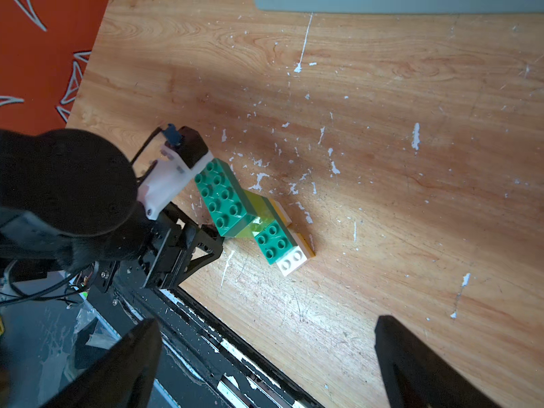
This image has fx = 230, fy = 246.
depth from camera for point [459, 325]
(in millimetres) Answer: Around 218 millimetres
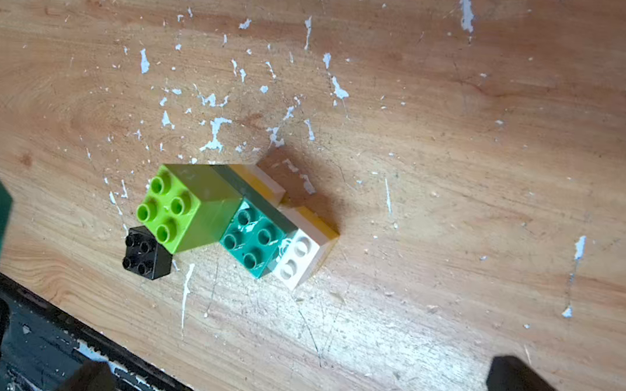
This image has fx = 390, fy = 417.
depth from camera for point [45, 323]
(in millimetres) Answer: Around 390 millimetres
